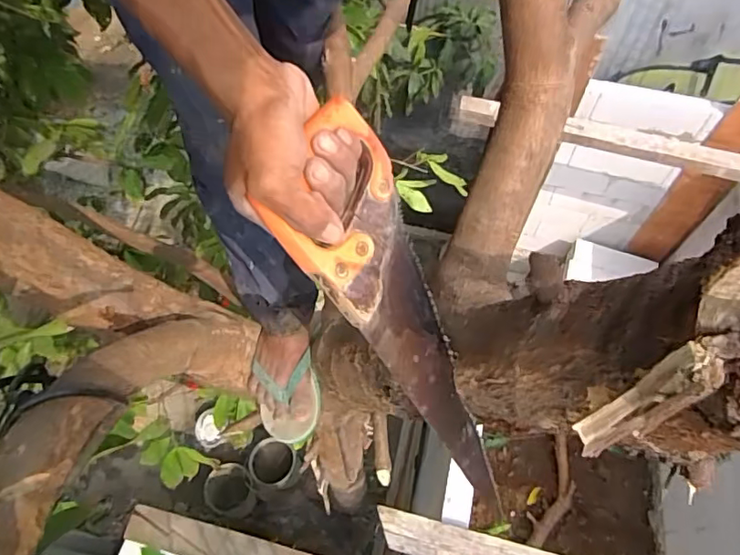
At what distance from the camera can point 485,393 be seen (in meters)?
0.483

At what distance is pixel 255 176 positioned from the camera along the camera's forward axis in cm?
36.5

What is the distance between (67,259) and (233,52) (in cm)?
50.2

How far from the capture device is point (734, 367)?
0.551 feet

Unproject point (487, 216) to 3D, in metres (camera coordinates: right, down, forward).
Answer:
(0.120, -0.062, 0.560)

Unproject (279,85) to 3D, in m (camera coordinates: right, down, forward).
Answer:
(-0.061, -0.131, 0.376)

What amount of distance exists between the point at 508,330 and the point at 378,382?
0.244 meters

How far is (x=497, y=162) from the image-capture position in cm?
56.0

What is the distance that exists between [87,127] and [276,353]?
2065 mm

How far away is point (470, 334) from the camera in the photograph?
1.710ft

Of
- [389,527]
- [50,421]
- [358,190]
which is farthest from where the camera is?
[389,527]

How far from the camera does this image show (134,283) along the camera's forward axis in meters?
0.841

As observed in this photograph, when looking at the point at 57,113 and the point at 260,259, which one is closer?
the point at 260,259

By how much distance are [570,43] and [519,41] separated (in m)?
0.053

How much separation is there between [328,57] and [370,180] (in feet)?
1.186

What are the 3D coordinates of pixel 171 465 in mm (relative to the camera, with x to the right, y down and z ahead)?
(-709, 669, 1974)

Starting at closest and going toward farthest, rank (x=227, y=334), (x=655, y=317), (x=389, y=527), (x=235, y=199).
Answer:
(x=655, y=317)
(x=235, y=199)
(x=227, y=334)
(x=389, y=527)

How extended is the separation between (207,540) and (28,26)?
209.5 centimetres

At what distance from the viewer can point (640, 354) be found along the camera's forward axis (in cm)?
32.4

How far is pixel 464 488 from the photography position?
6.738 feet

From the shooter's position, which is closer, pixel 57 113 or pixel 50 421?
pixel 50 421

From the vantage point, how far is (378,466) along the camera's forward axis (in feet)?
2.770
